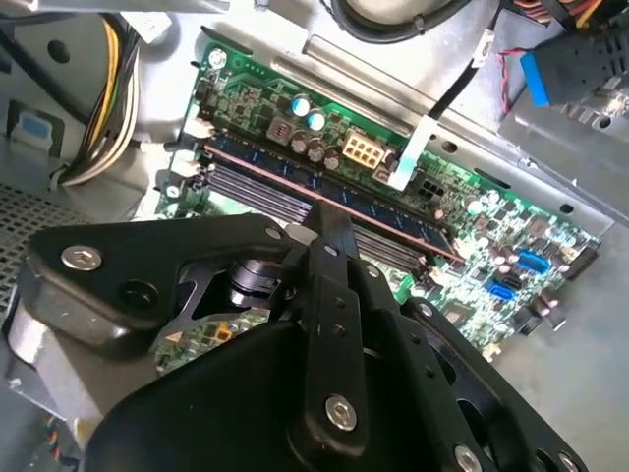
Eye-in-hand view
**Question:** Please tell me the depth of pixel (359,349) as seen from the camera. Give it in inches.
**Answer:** Roughly 3.1 inches from the viewpoint.

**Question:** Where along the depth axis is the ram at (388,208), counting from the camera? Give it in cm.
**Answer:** The ram at (388,208) sits about 20.2 centimeters away.

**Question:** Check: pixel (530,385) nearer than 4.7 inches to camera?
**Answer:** no

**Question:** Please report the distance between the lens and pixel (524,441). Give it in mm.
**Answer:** Pixel (524,441) sits about 79 millimeters away.

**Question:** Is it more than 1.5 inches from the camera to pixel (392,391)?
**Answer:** yes

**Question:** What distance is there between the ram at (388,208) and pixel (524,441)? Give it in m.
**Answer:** Roughly 0.135 meters.

